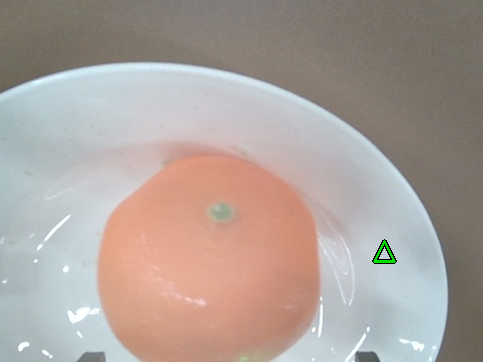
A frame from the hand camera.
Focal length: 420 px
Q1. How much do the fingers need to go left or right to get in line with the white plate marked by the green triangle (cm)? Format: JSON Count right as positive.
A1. {"right_cm": 6.0}

